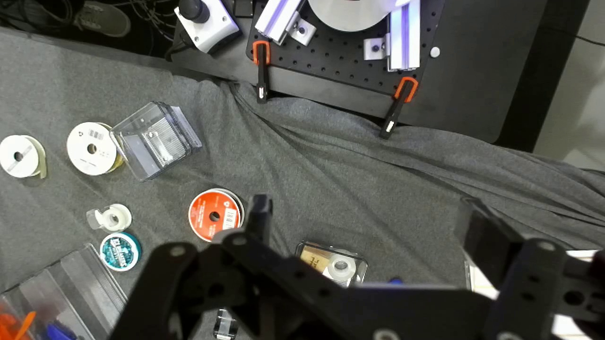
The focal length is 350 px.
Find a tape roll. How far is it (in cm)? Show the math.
Location: (341, 266)
Endpoints: (329, 263), (355, 272)
Size in pixels = √((355 − 329)² + (272 − 263)²) = 28 px
Physical size ≈ 5.3 cm
Depth = focal length × physical size ÷ size in pixels = 350 × 5.3 ÷ 28 = 66.2 cm
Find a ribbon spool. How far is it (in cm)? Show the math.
Location: (21, 150)
Endpoints: (23, 135), (23, 177)
Size in pixels = 177 − 135 = 42 px
Physical size ≈ 8.4 cm
Depth = focal length × physical size ÷ size in pixels = 350 × 8.4 ÷ 42 = 70.0 cm
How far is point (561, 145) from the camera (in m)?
0.94
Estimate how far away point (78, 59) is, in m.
0.65
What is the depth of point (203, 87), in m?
0.64
